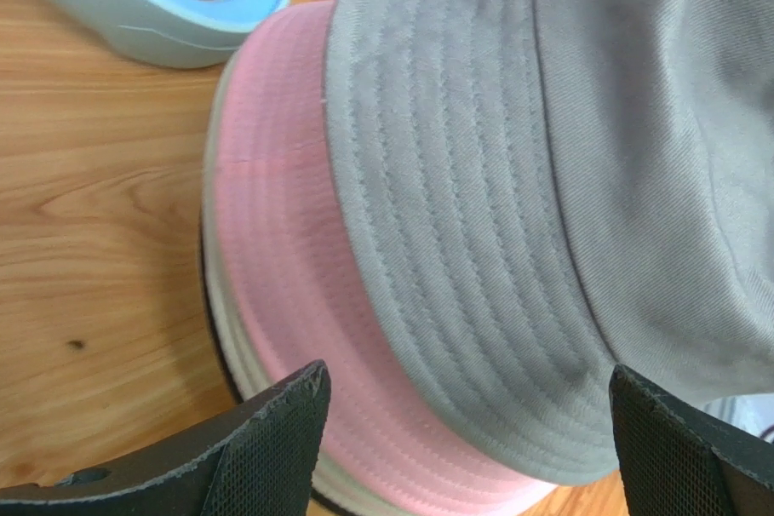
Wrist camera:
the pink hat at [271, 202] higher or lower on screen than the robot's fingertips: Higher.
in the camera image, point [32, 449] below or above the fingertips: Below.
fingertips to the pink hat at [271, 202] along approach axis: 5.6 cm.
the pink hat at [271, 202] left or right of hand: Left.
